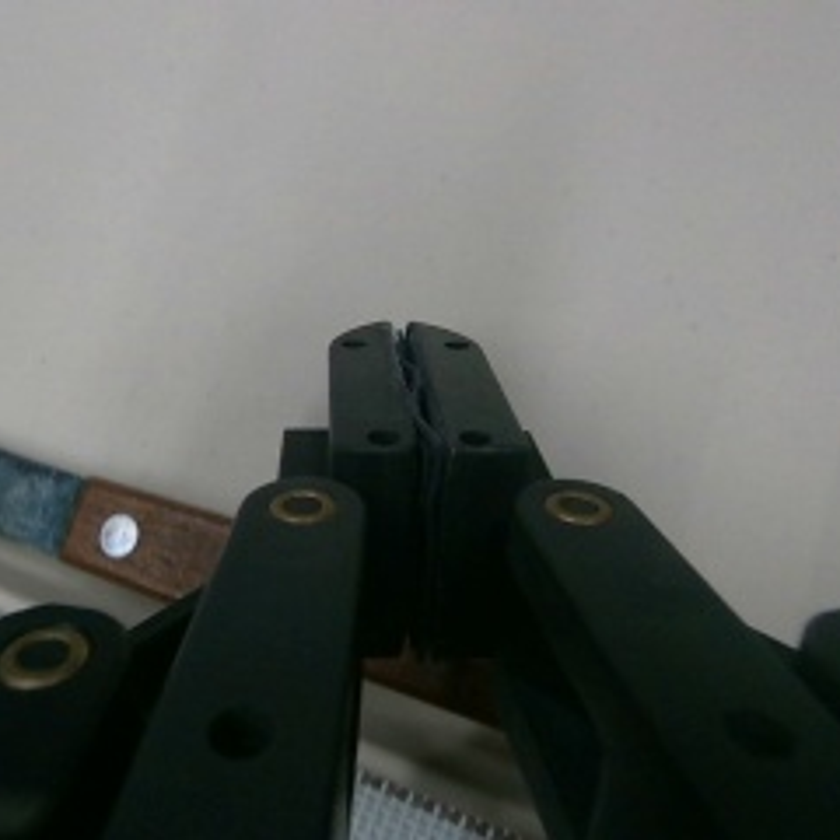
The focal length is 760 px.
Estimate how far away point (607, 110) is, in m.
0.120
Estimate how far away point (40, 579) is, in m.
0.114
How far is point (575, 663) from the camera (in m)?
0.062
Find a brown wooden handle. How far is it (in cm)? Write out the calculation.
Location: (169, 565)
Edge pixels: (131, 584), (159, 498)
Size in pixels = √((159 - 131)² + (584 - 498)²) = 90 px
Real size ≈ 1.2 cm
Distance from the camera = focal length × real size / size in pixels = 760 × 1.2 / 90 = 10.1 cm
